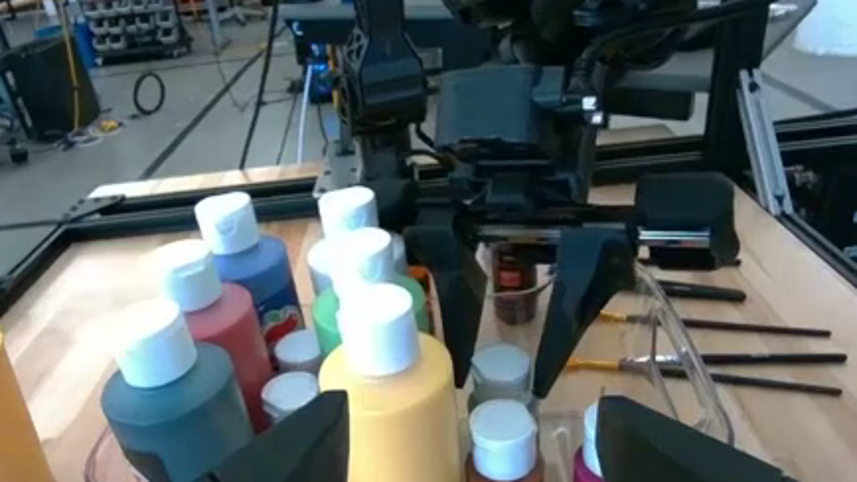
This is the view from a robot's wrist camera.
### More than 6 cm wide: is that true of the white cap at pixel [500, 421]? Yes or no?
no

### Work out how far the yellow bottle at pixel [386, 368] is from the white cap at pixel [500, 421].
around 6.2 cm

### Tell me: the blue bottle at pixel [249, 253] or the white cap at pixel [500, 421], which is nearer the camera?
the white cap

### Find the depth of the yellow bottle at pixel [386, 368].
around 22.1 cm

